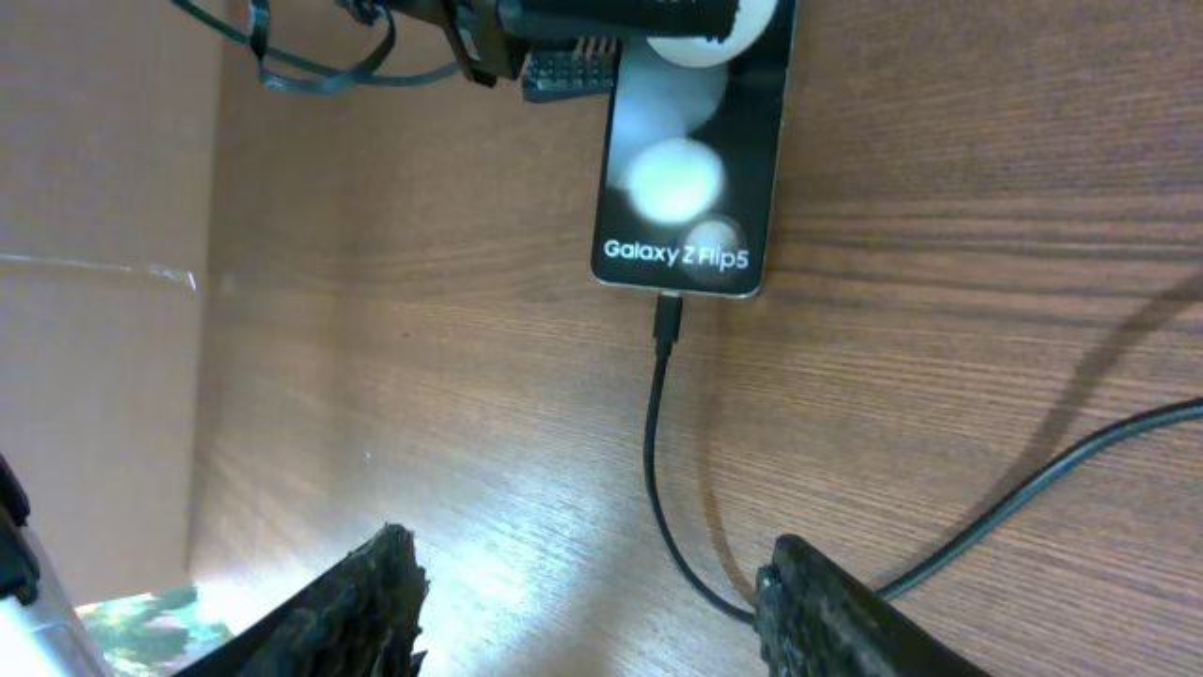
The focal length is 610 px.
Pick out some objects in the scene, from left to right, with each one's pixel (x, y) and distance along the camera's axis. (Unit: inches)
1. black charging cable: [668, 318], 10.2 in
2. black smartphone: [688, 172], 9.5 in

